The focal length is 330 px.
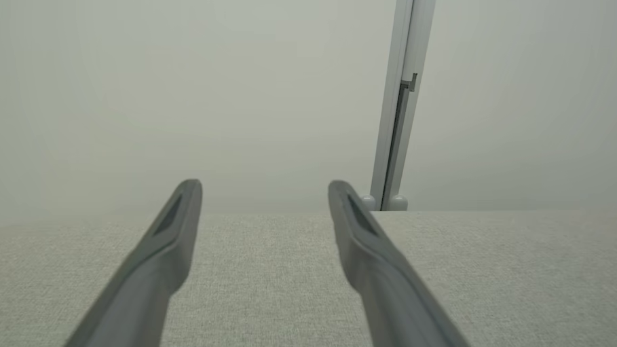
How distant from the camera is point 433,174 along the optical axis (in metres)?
0.74

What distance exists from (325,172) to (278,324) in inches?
18.67

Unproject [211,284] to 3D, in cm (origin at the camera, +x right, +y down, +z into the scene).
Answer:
(-8.7, 10.0, 29.4)

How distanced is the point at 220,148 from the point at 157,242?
611 mm

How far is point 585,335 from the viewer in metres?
0.27

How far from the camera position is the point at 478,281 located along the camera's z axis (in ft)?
1.04

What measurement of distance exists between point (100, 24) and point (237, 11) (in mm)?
245

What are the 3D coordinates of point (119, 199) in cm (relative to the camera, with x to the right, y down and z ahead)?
(-41.1, 5.8, 68.5)

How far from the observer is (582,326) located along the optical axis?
0.27 metres

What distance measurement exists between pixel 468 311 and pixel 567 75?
0.63 metres

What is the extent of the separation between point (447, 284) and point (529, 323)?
0.208ft

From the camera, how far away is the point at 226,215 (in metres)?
0.42

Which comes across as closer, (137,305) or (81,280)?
(137,305)

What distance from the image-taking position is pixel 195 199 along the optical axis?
92mm

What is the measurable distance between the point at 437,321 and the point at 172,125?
652 mm

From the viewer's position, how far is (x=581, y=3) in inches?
24.76

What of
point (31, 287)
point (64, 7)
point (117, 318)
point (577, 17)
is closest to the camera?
point (117, 318)

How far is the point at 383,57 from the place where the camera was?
24.83 inches

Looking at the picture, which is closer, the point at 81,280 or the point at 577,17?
the point at 81,280

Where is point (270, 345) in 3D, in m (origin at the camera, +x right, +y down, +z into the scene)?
(-0.027, 0.124, 0.239)

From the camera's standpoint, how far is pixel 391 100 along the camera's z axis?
2.196 ft

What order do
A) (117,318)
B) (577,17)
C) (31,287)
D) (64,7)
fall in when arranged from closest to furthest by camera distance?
(117,318) < (31,287) < (64,7) < (577,17)
